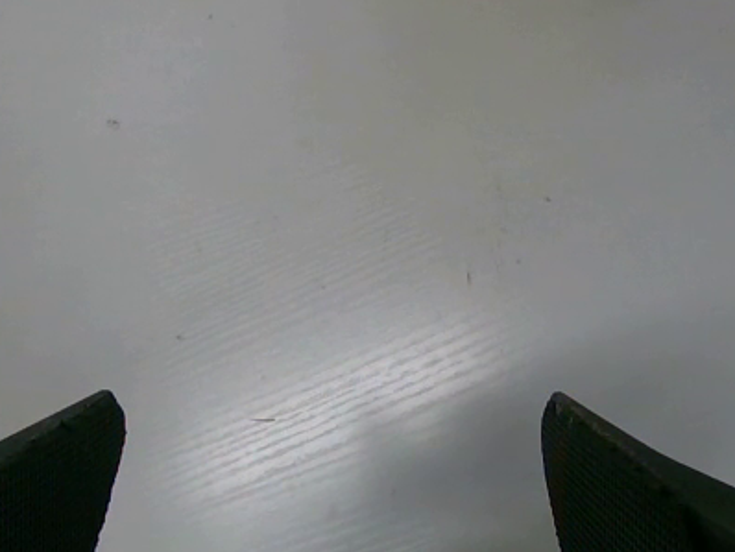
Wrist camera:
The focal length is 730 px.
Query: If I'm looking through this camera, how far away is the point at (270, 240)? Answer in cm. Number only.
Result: 34.9
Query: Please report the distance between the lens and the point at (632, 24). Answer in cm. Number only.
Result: 34.5
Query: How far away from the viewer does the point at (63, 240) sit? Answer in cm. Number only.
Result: 36.3
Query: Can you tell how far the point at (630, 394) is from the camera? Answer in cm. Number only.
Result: 31.4
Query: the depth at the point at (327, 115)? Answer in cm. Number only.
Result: 35.7
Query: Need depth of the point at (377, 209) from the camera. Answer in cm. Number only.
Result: 34.4
